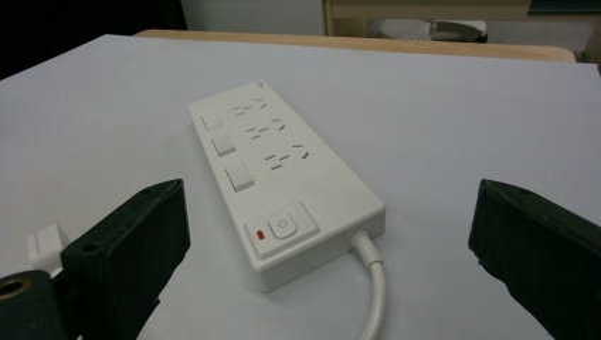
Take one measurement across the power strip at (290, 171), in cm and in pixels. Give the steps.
Real span ≈ 8.4 cm
Edges: (224, 199), (334, 153)
Span in pixels = √((334 - 224)² + (199 - 153)²) = 119 px
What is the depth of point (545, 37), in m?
1.693
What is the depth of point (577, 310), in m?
0.062
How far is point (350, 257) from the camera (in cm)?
18.9
